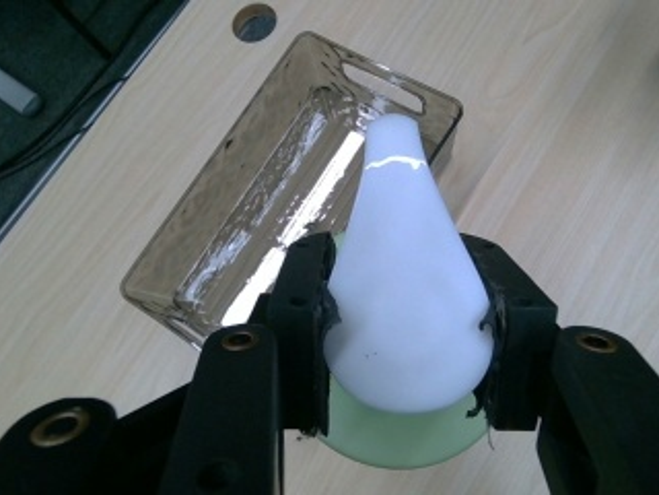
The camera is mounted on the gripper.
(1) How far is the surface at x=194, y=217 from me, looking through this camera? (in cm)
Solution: 38.5
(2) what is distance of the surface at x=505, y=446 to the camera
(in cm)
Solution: 34.2
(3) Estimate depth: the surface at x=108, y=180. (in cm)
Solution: 46.7
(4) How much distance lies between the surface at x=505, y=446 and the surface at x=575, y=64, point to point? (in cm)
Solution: 35.0
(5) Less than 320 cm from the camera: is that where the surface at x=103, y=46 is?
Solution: yes
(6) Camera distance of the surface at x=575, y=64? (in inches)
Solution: 16.2
